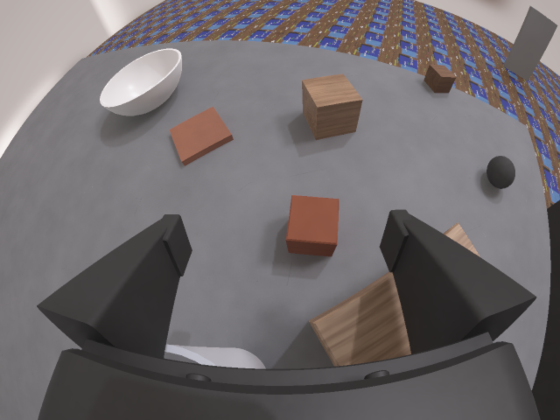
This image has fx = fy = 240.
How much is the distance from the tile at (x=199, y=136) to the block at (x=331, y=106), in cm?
Roughly 13.1 centimeters in a straight line.
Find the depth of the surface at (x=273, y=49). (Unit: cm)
That's 30.8 centimeters.
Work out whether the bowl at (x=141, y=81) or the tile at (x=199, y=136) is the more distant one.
the bowl
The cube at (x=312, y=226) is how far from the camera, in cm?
It's roughly 15.4 centimeters from the lens.
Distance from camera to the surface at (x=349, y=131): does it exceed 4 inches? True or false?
true
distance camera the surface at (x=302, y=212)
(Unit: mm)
About 158 millimeters from the camera.
